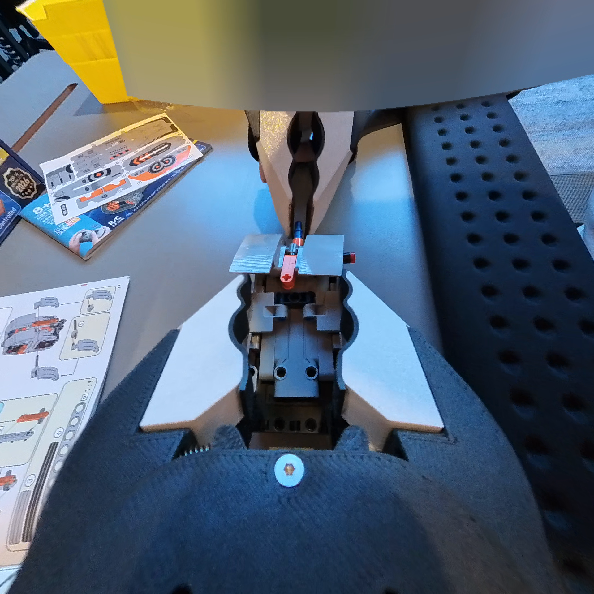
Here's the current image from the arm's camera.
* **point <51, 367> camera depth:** 0.189 metres.
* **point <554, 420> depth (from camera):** 0.126 metres.
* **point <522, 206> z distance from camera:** 0.186 metres.
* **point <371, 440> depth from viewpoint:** 0.067 metres.
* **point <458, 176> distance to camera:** 0.211 metres.
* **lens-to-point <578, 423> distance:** 0.124 metres.
